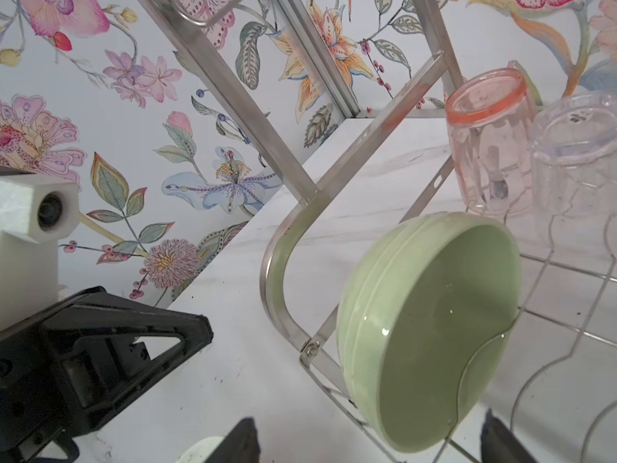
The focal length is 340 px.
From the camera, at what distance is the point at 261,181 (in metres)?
0.716

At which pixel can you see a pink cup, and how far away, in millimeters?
[487, 144], 235 millimeters

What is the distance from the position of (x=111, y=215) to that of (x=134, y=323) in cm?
46.1

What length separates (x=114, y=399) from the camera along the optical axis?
218 millimetres

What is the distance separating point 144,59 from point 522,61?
55.1 centimetres

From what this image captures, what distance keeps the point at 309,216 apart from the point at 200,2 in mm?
529

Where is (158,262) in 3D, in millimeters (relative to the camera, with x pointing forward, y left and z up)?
(666, 257, -52)

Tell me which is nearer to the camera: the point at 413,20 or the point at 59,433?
the point at 59,433

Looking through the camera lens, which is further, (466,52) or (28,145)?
(28,145)

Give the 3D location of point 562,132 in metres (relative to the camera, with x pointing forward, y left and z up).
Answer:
(0.175, -0.145, 0.053)

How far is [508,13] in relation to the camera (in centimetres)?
36.9

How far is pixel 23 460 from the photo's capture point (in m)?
0.202

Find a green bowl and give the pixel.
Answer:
(423, 331)

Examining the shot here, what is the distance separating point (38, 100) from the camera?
55.0cm

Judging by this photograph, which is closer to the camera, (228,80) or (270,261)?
(228,80)

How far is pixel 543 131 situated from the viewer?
0.185 metres

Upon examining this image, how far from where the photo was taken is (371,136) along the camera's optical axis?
0.242 meters

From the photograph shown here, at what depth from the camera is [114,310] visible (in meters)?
0.225

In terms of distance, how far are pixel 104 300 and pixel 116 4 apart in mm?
499
